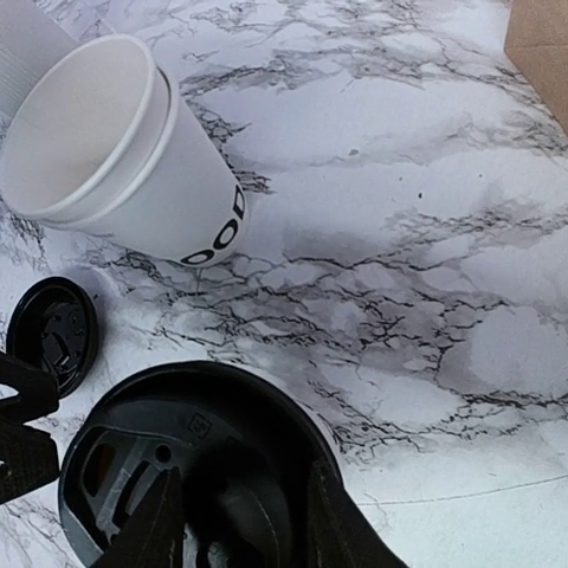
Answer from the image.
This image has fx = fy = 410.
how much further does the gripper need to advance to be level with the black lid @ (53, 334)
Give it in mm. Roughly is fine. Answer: 176 mm
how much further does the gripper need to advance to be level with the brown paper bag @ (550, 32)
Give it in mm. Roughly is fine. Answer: 129 mm
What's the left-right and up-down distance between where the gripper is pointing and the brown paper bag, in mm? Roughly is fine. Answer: right: 169 mm / up: 144 mm
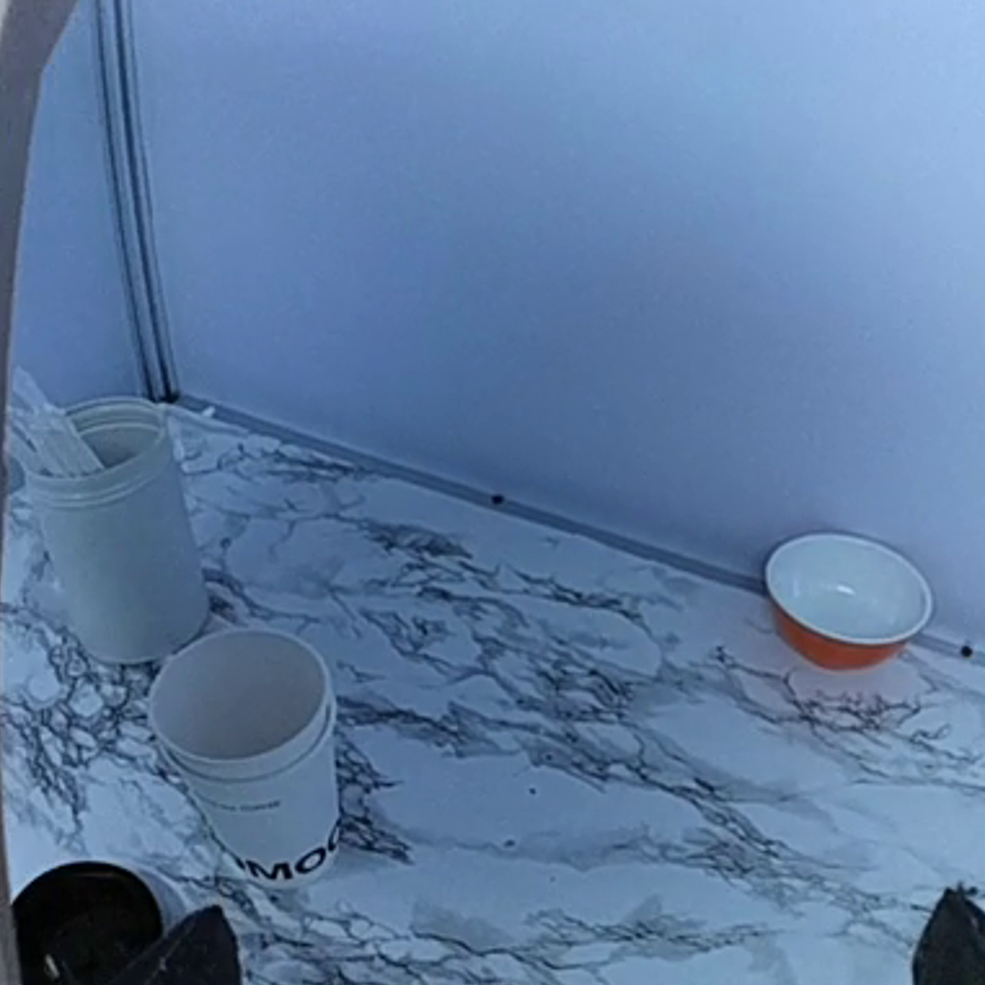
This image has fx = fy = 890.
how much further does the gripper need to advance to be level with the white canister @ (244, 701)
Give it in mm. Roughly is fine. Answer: 270 mm
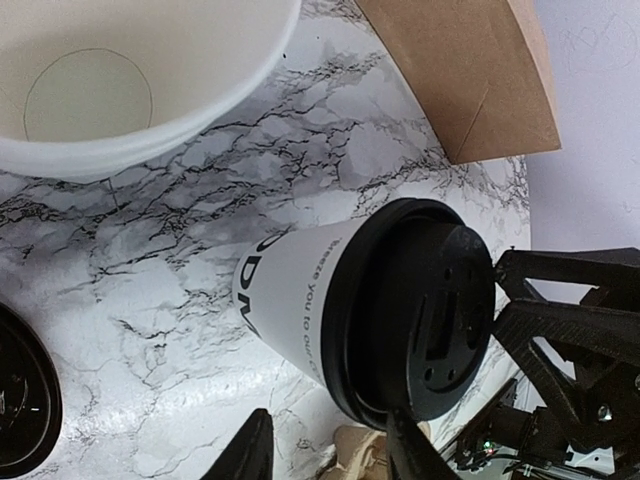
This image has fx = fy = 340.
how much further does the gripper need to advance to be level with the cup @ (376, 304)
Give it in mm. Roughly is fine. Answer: 20 mm
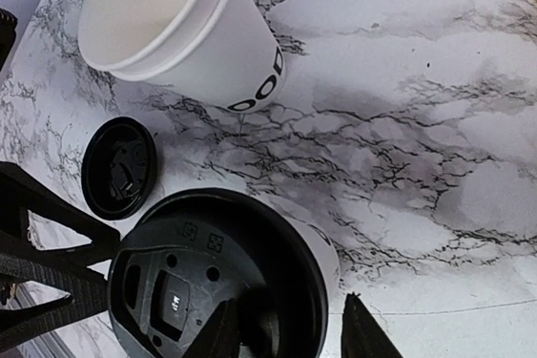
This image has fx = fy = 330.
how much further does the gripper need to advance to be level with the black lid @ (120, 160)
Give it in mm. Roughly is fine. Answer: 184 mm
